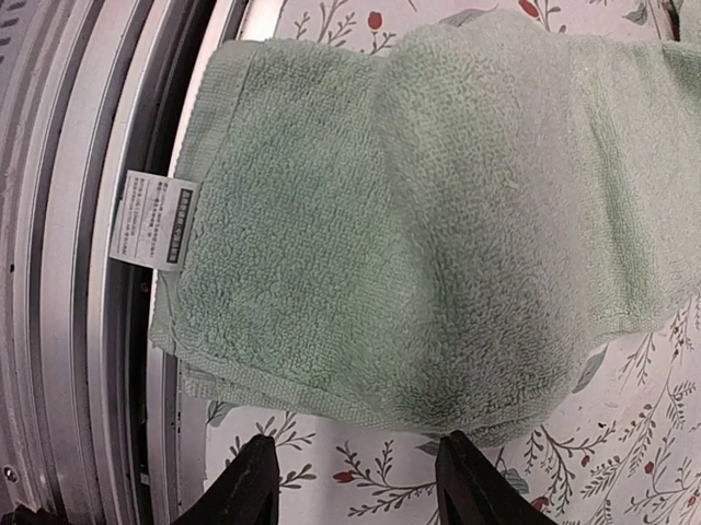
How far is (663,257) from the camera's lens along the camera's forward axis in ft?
0.383

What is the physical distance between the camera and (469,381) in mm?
92

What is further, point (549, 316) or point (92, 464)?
point (92, 464)

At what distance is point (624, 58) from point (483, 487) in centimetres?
18.5

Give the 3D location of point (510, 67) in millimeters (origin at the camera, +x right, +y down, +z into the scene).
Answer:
(40, -48, 79)

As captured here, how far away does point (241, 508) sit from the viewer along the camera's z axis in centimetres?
6.3

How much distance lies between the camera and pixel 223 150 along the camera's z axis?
4.57 inches

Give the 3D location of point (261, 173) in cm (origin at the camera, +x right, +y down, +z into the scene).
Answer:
(-3.0, -2.9, 12.0)

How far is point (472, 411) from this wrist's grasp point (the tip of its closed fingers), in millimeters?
34

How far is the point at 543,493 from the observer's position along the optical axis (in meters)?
0.140

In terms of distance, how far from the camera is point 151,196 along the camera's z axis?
108 millimetres

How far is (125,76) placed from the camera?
0.121 m

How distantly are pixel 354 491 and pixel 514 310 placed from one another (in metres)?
0.105

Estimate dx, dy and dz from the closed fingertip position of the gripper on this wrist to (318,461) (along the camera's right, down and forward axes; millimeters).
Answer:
(-15, 28, 41)

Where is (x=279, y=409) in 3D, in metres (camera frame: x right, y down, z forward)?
(-0.027, 0.056, 0.130)

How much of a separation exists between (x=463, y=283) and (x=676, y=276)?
0.113 meters

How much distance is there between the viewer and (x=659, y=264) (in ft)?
0.381

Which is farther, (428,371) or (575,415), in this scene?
(575,415)

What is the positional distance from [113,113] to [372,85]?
10.4cm

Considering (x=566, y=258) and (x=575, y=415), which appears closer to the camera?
(x=566, y=258)

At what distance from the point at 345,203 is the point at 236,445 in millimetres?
104

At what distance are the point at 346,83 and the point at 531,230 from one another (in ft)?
0.270

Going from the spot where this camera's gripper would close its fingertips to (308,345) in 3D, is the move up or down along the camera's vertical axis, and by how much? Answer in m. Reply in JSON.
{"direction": "up", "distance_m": 0.024}

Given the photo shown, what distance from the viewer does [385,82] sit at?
8.3 centimetres

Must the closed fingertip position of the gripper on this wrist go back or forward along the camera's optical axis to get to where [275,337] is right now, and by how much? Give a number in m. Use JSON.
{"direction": "forward", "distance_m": 0.031}
